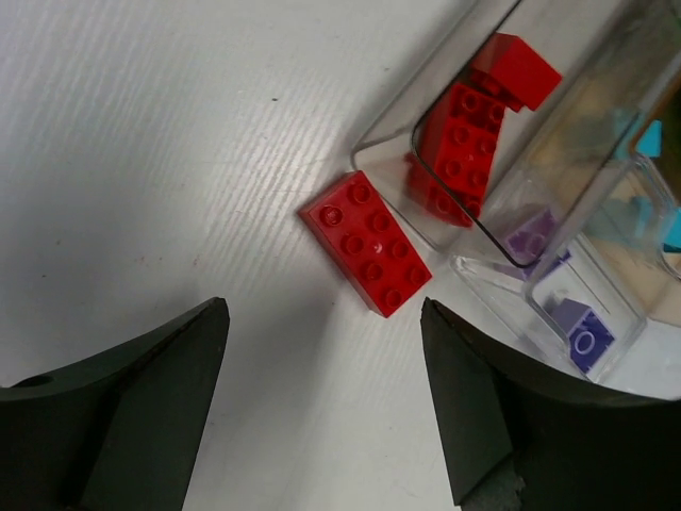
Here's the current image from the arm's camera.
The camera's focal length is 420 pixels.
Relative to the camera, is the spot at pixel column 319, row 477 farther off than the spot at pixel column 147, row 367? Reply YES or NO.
YES
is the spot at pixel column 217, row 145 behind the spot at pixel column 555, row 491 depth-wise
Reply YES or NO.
YES
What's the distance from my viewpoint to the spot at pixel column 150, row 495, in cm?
9.2 cm
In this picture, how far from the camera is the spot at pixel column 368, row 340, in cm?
21.7 cm
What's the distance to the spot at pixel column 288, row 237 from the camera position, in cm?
19.6 cm
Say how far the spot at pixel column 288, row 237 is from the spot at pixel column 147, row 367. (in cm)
11.3 cm
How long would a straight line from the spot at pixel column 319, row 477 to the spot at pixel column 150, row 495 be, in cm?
14.2 cm
